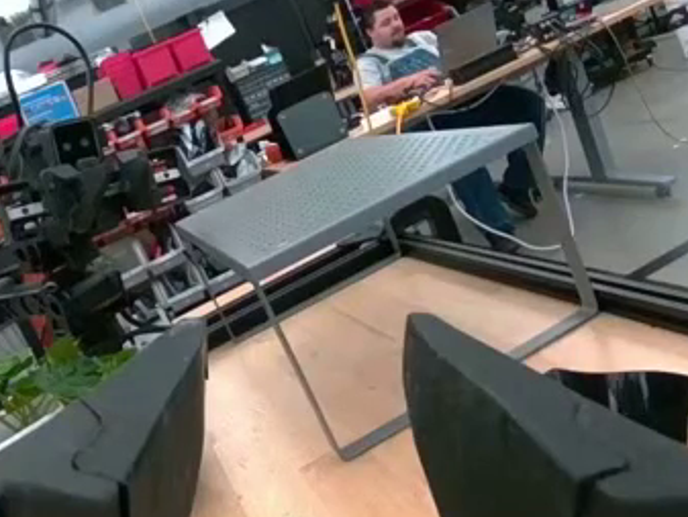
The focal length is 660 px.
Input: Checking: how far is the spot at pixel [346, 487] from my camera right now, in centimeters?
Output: 43.7 centimeters
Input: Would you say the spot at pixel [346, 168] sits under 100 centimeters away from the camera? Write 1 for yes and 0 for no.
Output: 1
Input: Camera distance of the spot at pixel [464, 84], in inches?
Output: 96.6 inches
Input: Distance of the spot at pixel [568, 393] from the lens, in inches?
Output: 3.2 inches
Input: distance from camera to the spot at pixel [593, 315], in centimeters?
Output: 52.6 centimeters
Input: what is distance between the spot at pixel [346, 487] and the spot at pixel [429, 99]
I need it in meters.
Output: 2.072 meters
